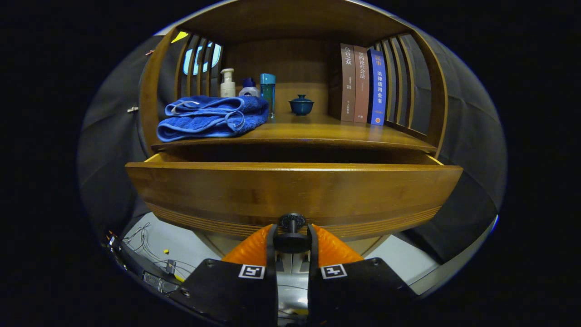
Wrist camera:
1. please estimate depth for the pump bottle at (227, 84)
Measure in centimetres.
approx. 31.1 centimetres
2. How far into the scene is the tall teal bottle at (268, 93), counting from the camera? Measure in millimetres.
approx. 325 millimetres
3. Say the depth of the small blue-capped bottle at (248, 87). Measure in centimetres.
approx. 33.4 centimetres
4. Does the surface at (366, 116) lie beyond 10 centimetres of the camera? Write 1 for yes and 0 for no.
1
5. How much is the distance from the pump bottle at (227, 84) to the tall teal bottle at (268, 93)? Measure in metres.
approx. 0.124 metres
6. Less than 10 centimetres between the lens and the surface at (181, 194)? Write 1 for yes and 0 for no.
0
